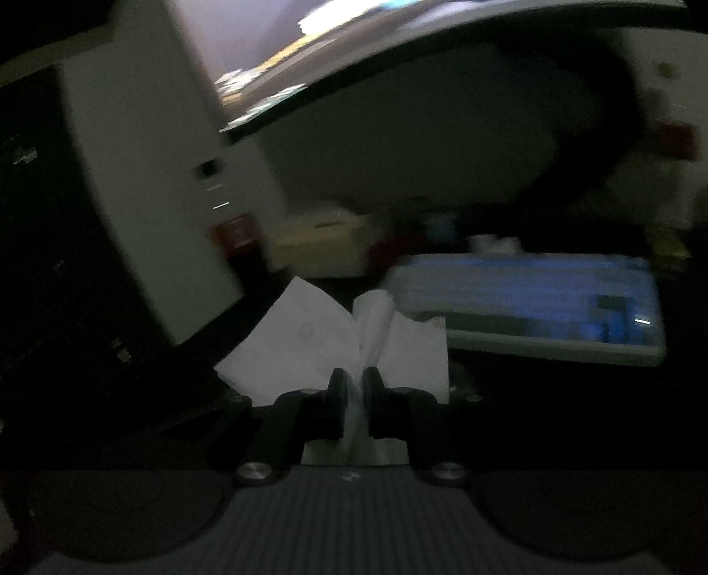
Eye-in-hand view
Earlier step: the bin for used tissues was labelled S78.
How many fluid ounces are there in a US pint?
There are 16 US fluid ounces in a US pint.
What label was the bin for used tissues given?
S78
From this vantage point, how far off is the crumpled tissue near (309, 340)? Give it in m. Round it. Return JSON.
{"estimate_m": 0.16}
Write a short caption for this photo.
A gripper pinches a white tissue at a dim desk with a keyboard and a monitor.
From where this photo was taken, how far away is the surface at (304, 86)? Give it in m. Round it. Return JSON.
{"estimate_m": 0.27}
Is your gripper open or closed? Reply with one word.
Closed
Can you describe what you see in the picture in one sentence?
In a dark room, black gripper fingers hold a thin white sheet like a tissue, with a pale keyboard to the right, a lit screen above and some blurry items at the back of the desk.
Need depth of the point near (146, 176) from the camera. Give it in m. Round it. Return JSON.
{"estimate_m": 0.91}
